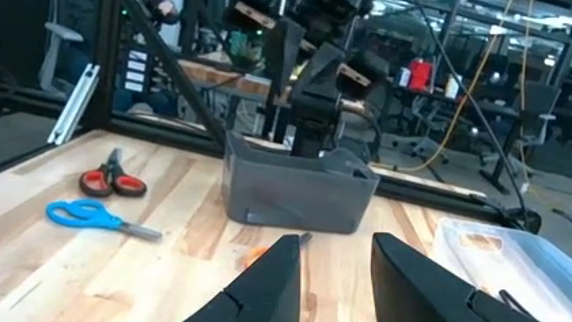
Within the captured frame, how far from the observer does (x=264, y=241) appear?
521 millimetres

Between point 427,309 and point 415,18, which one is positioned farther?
point 415,18

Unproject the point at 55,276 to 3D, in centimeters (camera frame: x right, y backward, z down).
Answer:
(-19.5, -37.6, 9.8)

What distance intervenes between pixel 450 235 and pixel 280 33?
16.21 inches

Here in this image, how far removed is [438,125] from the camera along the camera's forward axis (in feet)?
13.672

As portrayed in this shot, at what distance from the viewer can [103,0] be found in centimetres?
71.4

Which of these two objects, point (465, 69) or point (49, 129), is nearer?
point (49, 129)

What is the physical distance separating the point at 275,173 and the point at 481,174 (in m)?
3.926

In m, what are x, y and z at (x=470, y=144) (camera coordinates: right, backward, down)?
(1.798, -4.246, -0.156)

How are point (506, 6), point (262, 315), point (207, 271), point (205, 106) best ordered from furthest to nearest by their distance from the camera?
point (506, 6)
point (205, 106)
point (207, 271)
point (262, 315)

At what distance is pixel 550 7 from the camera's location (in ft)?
12.467

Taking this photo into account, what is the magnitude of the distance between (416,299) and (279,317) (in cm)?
2.8

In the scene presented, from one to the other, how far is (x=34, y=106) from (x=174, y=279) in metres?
0.546

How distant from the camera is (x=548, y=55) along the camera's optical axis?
3.908 metres

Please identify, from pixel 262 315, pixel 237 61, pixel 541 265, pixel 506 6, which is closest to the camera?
pixel 262 315

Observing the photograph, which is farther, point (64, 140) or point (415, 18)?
point (415, 18)

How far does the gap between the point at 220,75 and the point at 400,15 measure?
107.36 inches

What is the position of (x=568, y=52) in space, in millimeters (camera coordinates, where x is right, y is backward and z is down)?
(2496, -3845, -958)

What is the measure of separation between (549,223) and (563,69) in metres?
1.408

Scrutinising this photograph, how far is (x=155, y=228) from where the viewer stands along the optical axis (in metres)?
0.491

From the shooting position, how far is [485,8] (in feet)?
12.518

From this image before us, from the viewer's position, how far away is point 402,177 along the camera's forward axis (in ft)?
2.968

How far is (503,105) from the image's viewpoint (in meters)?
3.968
